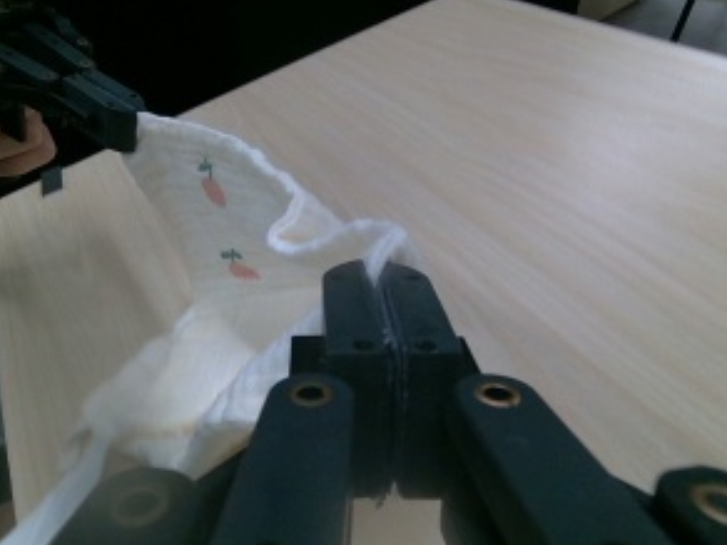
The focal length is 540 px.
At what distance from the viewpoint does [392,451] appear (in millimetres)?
82

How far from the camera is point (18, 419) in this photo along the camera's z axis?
1.019 feet

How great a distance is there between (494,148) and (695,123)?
141 mm

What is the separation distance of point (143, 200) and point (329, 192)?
166 mm

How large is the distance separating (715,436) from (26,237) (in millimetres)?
498

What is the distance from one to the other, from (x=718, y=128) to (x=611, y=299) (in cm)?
18.8

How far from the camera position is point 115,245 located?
1.362 feet

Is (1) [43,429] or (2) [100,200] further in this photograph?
(2) [100,200]

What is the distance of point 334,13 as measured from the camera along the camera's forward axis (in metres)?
1.113

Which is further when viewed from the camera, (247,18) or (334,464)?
(247,18)

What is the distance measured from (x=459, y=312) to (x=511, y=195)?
0.113m

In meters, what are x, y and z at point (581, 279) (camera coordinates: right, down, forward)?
(0.126, 0.004, 0.325)

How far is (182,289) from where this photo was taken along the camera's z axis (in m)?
0.368

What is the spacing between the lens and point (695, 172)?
374 mm

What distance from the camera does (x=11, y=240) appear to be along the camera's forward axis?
1.459 ft

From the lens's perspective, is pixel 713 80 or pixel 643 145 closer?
pixel 643 145

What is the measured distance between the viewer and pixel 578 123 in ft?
1.424

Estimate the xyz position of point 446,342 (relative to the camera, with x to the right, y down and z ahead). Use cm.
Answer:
(1.2, 1.0, 8.1)

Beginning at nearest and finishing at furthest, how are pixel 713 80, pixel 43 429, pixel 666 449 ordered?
pixel 666 449 < pixel 43 429 < pixel 713 80

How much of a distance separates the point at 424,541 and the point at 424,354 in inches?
7.48

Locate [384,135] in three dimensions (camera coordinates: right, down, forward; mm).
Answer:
(17, -118, 469)

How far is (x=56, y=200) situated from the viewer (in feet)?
1.568

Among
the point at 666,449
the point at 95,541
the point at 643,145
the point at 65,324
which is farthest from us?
the point at 643,145
